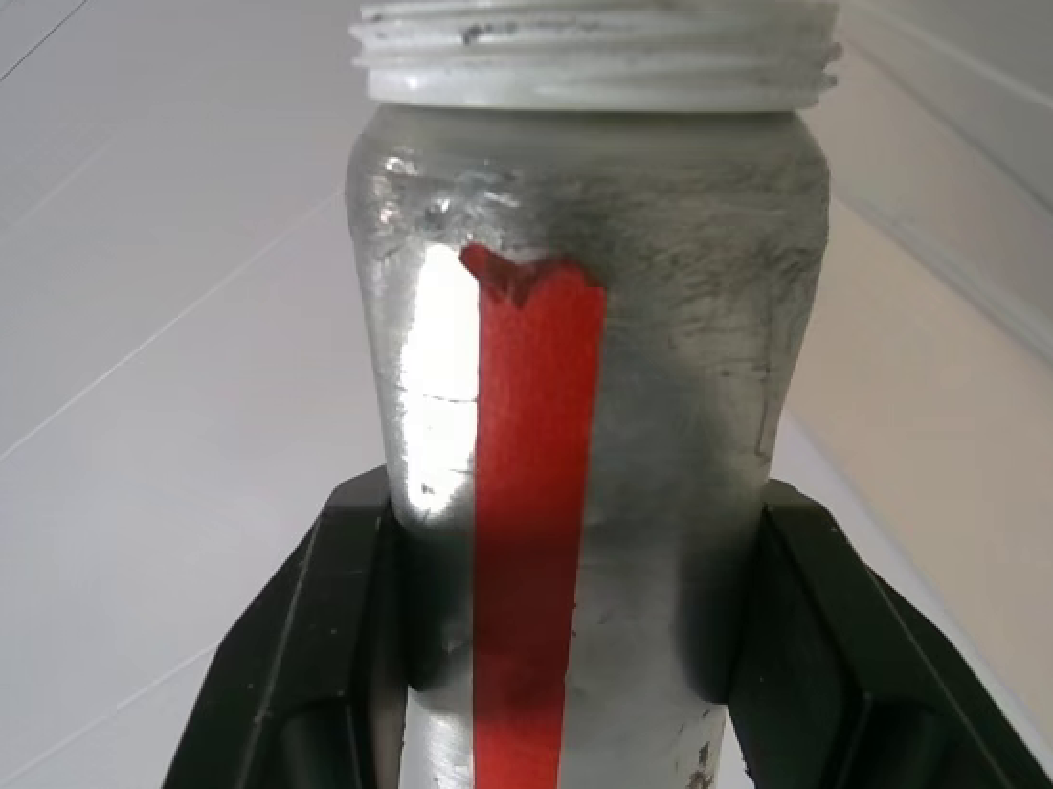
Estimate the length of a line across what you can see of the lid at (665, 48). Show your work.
Real size ≈ 3.8 cm
Edge pixels: (362, 48), (837, 48)
Apparent size = 837 − 362 = 475 px
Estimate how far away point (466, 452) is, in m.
0.066
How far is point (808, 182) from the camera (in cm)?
6.2
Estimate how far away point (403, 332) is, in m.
0.065
